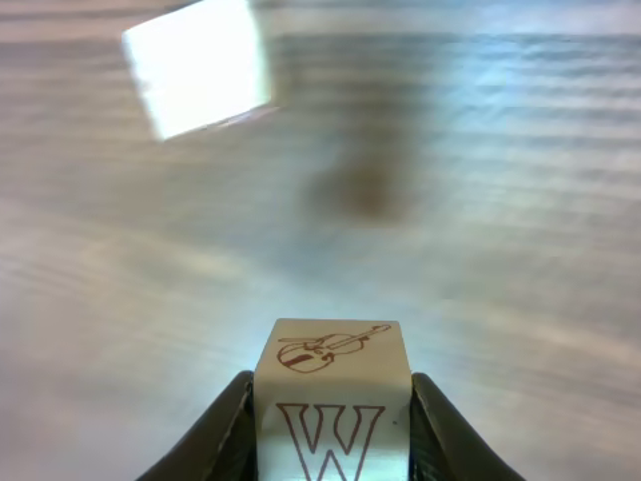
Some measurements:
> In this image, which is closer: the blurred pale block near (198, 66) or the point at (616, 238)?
The blurred pale block near (198, 66) is closer.
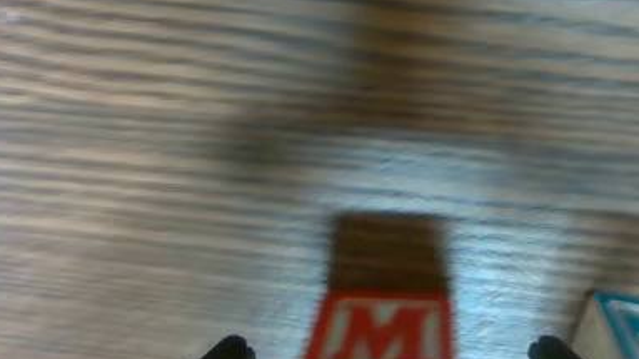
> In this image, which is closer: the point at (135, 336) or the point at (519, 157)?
The point at (519, 157) is closer.
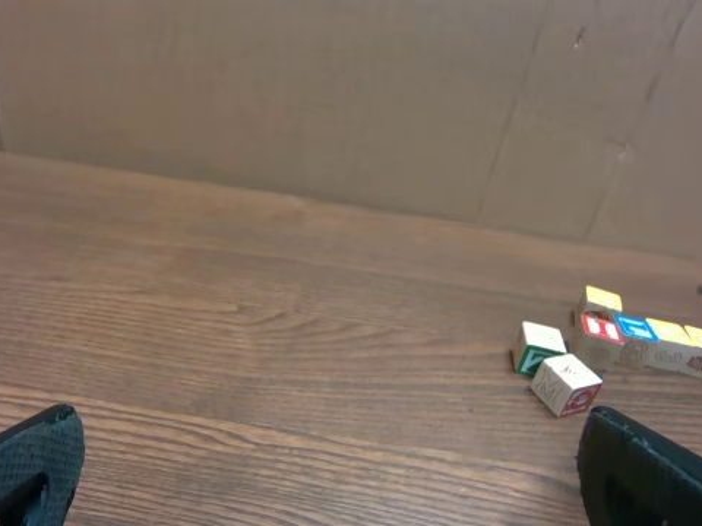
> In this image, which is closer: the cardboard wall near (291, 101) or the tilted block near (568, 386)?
The tilted block is closer.
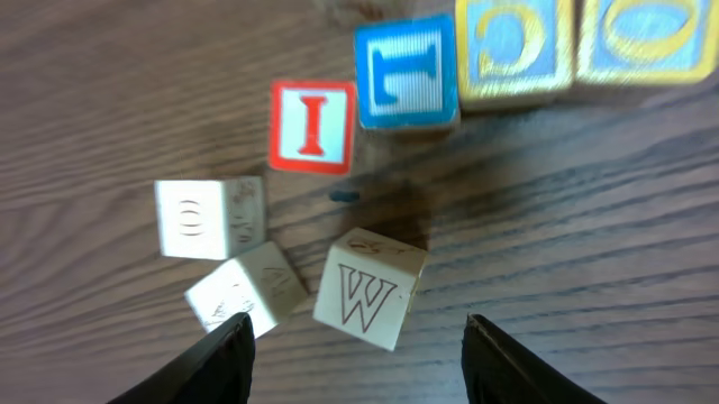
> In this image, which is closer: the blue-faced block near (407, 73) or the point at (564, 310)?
The blue-faced block near (407, 73) is closer.
